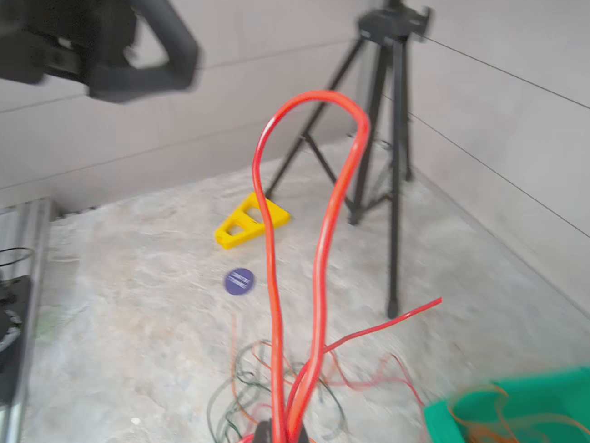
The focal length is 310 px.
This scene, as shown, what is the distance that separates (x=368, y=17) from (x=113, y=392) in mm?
515

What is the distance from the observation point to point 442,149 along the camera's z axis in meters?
0.63

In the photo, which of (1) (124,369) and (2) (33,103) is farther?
(2) (33,103)

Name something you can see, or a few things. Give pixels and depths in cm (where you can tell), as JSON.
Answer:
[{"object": "red cable", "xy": [270, 252]}, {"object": "green bin", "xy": [440, 418], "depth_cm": 30.6}]

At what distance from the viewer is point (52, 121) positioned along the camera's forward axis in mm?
574

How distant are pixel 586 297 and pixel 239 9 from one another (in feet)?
2.33

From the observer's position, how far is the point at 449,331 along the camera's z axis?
16.50 inches

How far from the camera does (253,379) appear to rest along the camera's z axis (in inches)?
14.67

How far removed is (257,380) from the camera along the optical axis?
14.62 inches

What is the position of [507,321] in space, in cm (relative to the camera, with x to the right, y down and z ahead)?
(29.3, 13.1, 43.0)

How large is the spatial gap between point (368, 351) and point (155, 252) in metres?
0.39

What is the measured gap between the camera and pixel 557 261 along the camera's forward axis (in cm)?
47.3

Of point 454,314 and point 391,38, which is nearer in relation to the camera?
point 391,38

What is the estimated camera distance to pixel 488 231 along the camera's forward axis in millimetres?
570

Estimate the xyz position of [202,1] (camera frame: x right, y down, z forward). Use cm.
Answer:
(-16.8, -36.1, 58.0)

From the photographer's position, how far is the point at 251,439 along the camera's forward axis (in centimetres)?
32.3

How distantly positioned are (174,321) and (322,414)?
0.793 ft

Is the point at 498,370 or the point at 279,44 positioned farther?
the point at 279,44
